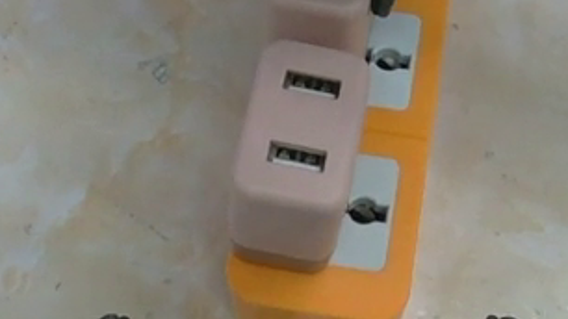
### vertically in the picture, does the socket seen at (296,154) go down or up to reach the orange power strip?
Down.

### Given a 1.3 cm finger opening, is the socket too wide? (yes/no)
Yes.

